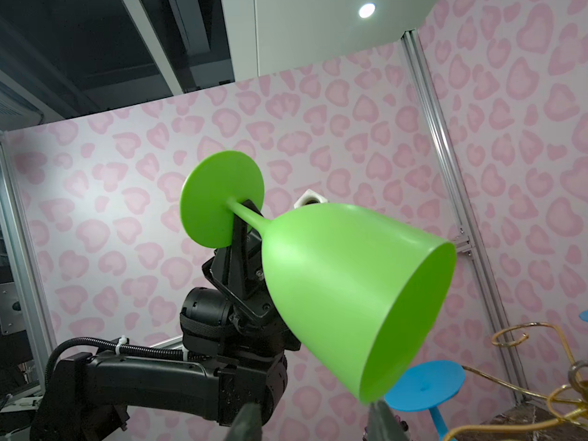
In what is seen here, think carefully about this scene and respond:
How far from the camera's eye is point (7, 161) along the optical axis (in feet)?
2.457

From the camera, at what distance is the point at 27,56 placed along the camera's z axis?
2.343m

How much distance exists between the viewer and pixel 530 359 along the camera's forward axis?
0.722 meters

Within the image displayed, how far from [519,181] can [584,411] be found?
1.896 feet

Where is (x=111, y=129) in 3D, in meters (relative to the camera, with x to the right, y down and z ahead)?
(-0.434, -0.201, 0.800)

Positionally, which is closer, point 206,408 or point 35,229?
point 206,408

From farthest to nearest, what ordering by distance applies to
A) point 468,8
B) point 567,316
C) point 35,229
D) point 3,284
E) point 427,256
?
point 3,284 > point 35,229 > point 468,8 > point 567,316 > point 427,256

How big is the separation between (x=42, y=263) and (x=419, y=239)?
85.8cm

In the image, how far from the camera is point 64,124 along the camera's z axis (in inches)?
31.07

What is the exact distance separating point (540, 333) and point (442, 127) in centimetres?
52.8

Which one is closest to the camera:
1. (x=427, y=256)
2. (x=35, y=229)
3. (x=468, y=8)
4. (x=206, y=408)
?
(x=427, y=256)

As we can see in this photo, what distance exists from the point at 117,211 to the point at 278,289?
725mm

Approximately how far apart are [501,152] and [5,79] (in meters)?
2.878

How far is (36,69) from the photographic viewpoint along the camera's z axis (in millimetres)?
2433

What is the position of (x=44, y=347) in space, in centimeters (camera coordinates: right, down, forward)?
(-52.1, 25.1, 68.2)

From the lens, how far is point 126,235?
76.5cm

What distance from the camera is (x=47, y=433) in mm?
389

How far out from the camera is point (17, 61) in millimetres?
2209

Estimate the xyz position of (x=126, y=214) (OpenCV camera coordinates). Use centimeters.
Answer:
(-39.2, -1.1, 77.2)

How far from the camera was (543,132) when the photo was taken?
584mm

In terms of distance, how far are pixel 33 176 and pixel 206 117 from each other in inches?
15.94

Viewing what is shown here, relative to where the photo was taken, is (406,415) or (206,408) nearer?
(206,408)

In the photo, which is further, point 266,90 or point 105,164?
point 266,90
